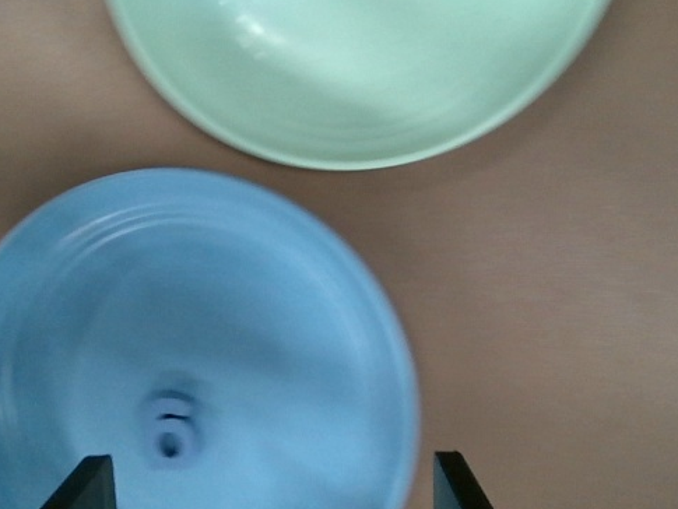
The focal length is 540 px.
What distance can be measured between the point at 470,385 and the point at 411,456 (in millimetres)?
43

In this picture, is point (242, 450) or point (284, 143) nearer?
point (284, 143)

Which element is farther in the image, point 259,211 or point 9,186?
point 9,186

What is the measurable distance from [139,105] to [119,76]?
0.053 ft

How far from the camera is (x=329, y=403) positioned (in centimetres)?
23.3

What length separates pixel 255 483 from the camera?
0.774ft

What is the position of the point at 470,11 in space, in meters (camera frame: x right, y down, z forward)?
(0.054, -0.100, 0.227)

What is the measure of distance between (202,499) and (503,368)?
14.6 centimetres

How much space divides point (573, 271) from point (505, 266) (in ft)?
0.092

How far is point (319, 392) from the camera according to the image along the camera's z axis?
0.234 m

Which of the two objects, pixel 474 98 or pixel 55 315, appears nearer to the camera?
pixel 474 98

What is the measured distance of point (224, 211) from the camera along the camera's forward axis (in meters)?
0.228

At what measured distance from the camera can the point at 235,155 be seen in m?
0.237

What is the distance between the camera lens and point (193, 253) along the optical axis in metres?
0.236

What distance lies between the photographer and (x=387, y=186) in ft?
0.769

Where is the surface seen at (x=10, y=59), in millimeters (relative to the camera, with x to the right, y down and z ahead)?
(-152, -90, 242)

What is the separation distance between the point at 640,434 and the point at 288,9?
234 millimetres

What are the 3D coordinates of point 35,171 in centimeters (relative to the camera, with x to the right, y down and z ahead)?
(-14.1, -3.9, 24.3)

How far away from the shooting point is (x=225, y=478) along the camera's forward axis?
0.237m

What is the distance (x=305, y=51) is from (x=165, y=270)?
0.114 m

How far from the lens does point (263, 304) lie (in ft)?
0.773
